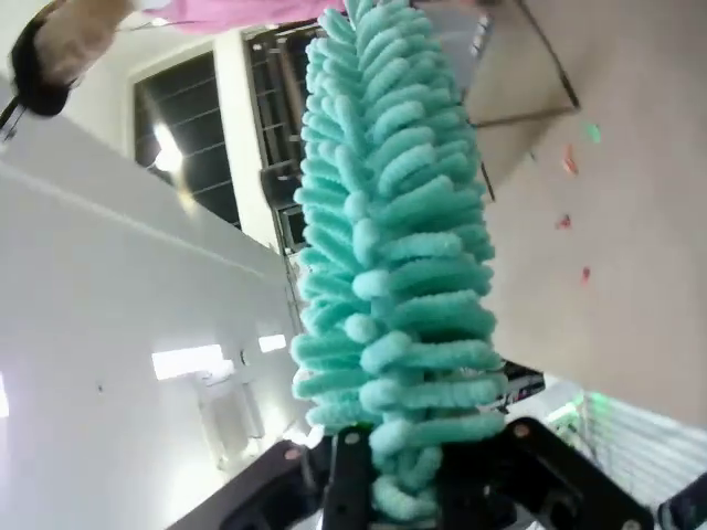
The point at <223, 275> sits 4.07 m from the camera.
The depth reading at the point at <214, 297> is 3.70 m.
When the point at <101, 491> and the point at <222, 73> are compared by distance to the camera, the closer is the point at <101, 491>.
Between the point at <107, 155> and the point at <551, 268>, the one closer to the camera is the point at <551, 268>.
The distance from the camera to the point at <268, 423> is 3.99 m.
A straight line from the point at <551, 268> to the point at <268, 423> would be 3.97 m long.
